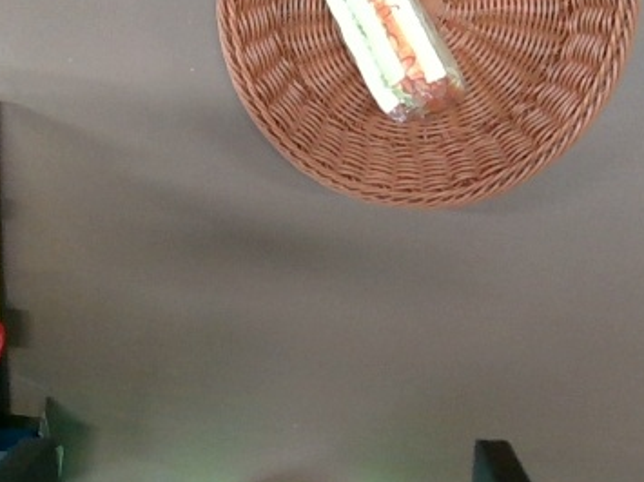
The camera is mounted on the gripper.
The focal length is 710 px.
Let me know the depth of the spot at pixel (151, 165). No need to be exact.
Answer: 620 millimeters
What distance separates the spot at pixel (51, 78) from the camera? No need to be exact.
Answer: 600 millimeters
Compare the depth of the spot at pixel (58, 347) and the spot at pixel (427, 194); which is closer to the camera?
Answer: The spot at pixel (427, 194)
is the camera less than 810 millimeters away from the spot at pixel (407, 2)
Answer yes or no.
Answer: Yes
